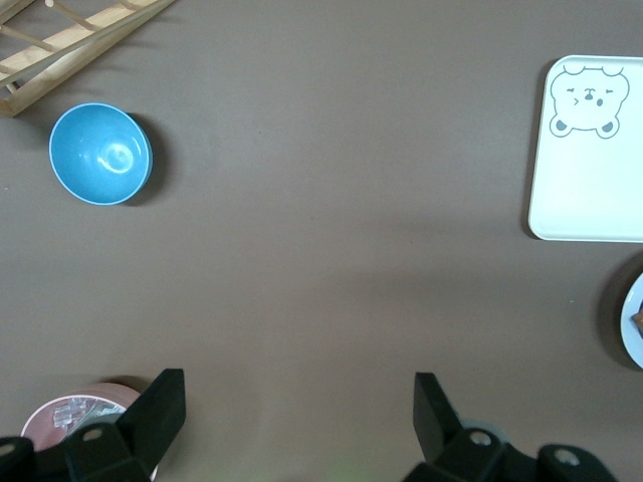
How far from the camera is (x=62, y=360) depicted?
2.062 ft

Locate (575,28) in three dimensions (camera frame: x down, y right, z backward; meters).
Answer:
(-0.309, 0.357, -0.551)

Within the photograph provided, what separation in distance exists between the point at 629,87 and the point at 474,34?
0.241 metres

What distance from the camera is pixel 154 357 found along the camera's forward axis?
630 millimetres

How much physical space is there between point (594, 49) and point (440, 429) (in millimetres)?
657

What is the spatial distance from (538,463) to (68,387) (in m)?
0.740

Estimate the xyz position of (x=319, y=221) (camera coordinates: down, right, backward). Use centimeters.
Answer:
(-3.7, -0.7, -59.5)

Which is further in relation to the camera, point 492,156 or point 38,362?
point 38,362

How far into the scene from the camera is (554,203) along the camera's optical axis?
23.33 inches

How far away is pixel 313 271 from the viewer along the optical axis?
0.609m

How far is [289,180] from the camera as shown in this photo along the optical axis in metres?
0.584

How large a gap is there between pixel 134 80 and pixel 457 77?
46.7cm

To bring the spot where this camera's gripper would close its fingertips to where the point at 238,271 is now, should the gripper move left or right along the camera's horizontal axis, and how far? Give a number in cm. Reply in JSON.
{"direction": "left", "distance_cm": 12.4}

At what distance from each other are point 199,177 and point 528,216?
50.5 cm

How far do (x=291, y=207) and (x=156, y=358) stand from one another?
13.10 inches

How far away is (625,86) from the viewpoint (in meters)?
0.563

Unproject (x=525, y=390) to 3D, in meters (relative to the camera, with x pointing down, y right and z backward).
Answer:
(0.243, 0.338, -0.649)

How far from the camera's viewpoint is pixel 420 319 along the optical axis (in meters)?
0.625

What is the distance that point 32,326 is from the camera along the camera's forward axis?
0.618 m

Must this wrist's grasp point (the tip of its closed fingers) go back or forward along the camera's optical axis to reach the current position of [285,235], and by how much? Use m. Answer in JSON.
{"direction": "forward", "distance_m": 0.434}

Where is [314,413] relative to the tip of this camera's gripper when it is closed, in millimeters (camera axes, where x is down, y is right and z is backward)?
(220, -6, -487)

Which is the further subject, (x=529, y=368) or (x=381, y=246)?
(x=529, y=368)

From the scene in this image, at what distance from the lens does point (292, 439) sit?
65.9 centimetres

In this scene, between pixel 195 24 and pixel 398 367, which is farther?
pixel 398 367

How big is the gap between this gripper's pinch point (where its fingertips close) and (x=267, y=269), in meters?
0.451
